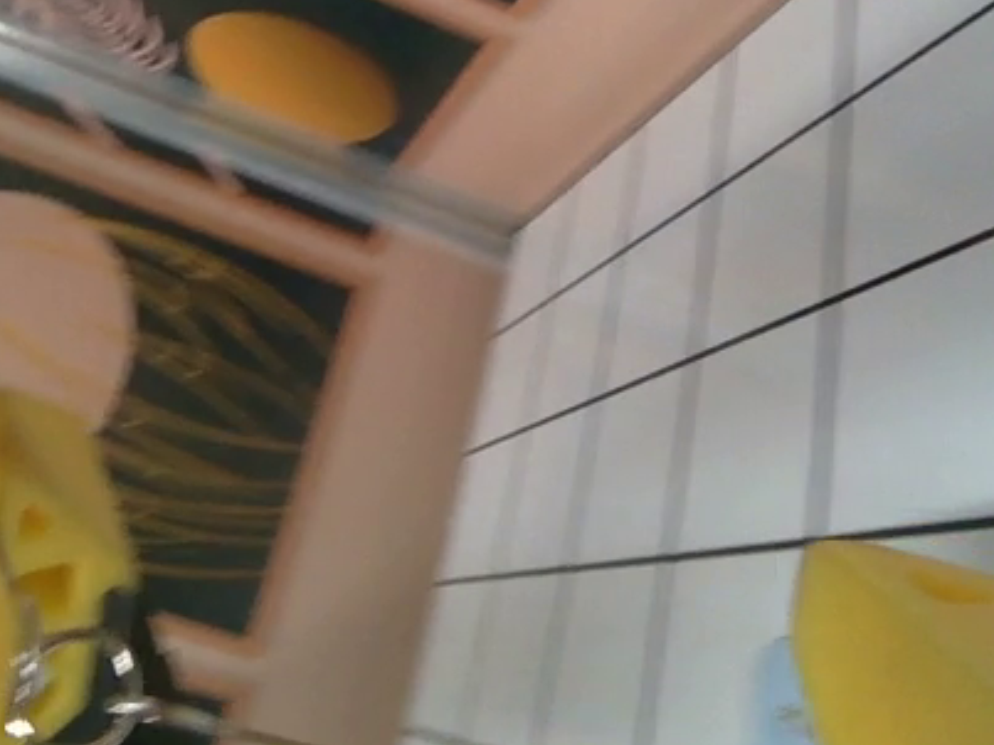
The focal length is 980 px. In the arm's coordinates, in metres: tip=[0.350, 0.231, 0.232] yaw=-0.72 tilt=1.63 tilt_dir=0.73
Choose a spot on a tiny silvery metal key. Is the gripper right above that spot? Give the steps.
Tiny silvery metal key: at (72, 694)
Going straight down, the gripper lands: right of the picture
Gap right in the picture ≈ -0.075 m
Gap up in the picture ≈ 0.049 m
Picture right, in the arm's axes = (cos(yaw), sin(yaw)) = (cos(-0.72), sin(-0.72)) = (0.752, -0.659)
Picture up, in the arm's axes = (-sin(yaw), cos(yaw)) = (0.659, 0.752)
Move = gap right * picture right + gap up * picture up = -0.075 * (0.752, -0.659) + 0.049 * (0.659, 0.752) = (-0.024, 0.086) m
Target = tip + move = (0.350, 0.231) + (-0.024, 0.086) = (0.326, 0.317) m
Distance to move = sqrt((-0.024)^2 + 0.086^2) = 0.089 m
Lined up (within 0.02 m)? 0.089 >= 0.02, so no
